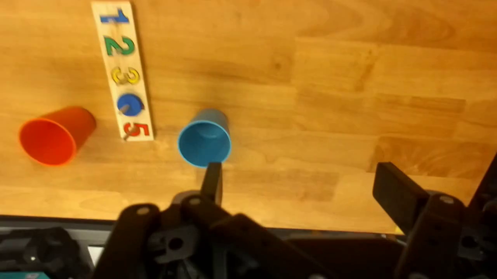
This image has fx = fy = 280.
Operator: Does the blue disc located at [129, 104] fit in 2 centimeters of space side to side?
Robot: No.
